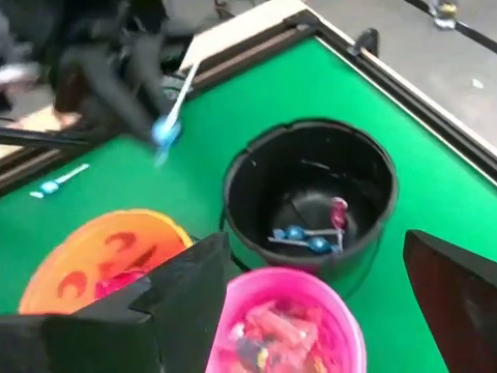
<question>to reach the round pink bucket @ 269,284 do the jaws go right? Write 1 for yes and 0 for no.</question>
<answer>0</answer>
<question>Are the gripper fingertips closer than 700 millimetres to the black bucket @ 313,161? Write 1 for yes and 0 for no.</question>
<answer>1</answer>
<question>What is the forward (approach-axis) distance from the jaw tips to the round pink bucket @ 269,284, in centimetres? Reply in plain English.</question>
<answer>The round pink bucket @ 269,284 lies ahead of the gripper tips, along the gripper axis, by 17.9 centimetres.</answer>
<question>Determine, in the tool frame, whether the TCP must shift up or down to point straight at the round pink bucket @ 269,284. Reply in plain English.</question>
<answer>To aim directly at the round pink bucket @ 269,284, the end effector must shift, in its own frame, down.</answer>
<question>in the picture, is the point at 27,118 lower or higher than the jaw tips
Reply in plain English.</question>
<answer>In the picture, the point at 27,118 appears higher than the jaw tips.</answer>
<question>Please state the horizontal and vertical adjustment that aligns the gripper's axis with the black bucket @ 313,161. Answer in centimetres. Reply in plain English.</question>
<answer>In the gripper's own frame, pointing the fingers straight at the black bucket @ 313,161 calls for a shift of 1.8 centimetres right and 6.7 centimetres down.</answer>
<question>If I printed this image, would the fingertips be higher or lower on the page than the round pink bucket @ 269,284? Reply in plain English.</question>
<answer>In the image, the fingertips appear higher than the round pink bucket @ 269,284.</answer>
